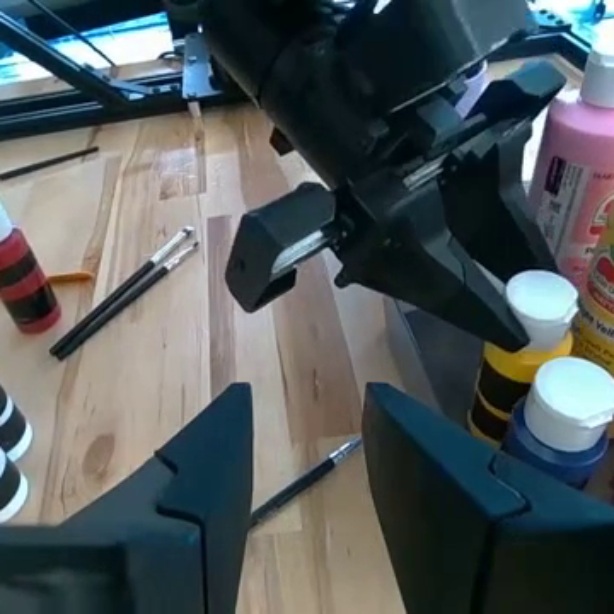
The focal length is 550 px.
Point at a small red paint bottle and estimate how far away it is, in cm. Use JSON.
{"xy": [0, 248], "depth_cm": 34.2}
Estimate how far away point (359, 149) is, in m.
0.21
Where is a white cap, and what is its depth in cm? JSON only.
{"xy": [572, 399], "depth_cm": 18.1}
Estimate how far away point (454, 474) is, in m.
0.07
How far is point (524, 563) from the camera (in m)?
0.05
